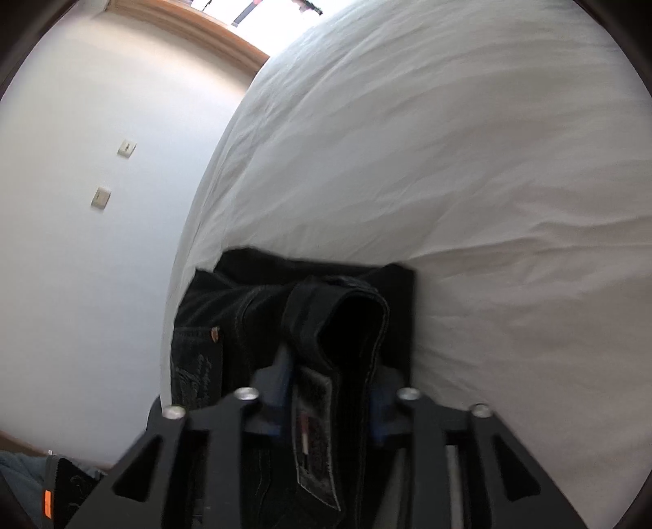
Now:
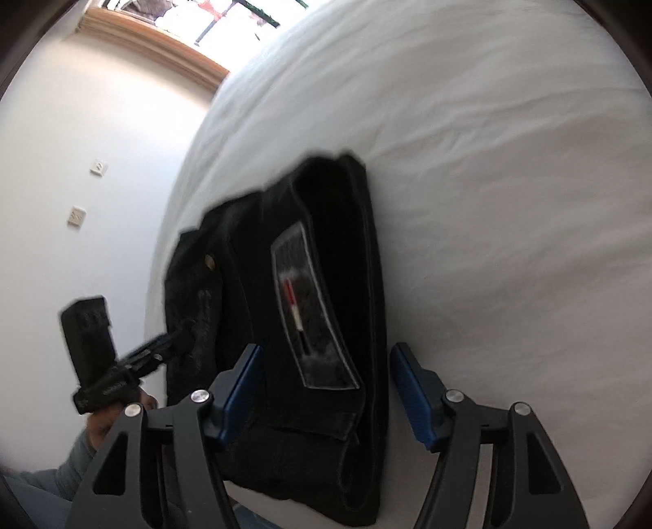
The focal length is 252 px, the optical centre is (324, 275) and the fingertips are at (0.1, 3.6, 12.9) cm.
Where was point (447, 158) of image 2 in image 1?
[517, 296]
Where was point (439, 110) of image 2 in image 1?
[519, 205]
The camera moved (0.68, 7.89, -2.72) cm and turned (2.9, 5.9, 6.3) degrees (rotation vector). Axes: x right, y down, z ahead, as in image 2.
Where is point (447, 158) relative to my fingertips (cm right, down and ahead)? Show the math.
In image 1: (517, 296)
Lens distortion: too large to triangulate
Depth by eye ≈ 13.2 cm
Right of the camera ≈ 7.8 cm
Down from the camera ≈ -7.4 cm
From the fingertips = (right, down, depth) - fingertips = (7.8, -7.4, 13.2) - (0.1, 3.6, 12.9) = (7.7, -11.0, 0.3) cm
If I closed now, would that point be between the fingertips? no
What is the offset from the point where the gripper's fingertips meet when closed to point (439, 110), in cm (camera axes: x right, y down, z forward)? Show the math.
In image 1: (519, 205)
Lens distortion: too large to triangulate
Depth by eye ≈ 14.3 cm
Right of the camera ≈ 8.6 cm
Down from the camera ≈ -12.4 cm
From the fingertips = (right, down, depth) - fingertips = (8.6, -12.4, 14.3) - (0.1, 3.6, 12.9) = (8.5, -16.0, 1.4) cm
If I closed now, would that point be between the fingertips? no
